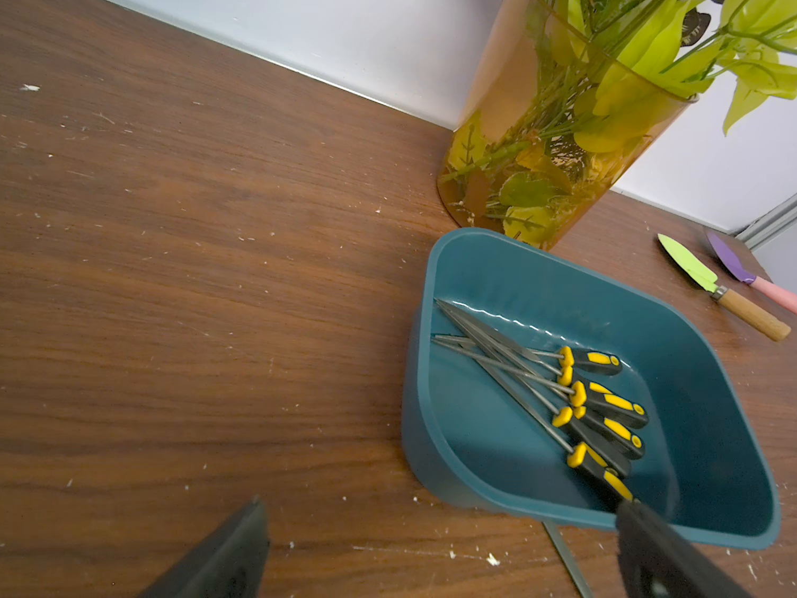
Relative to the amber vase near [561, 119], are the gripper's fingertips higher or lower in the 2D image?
lower

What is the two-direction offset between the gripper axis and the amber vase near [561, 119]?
right: 94 mm, up: 84 mm

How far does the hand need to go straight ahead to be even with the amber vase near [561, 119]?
238 mm

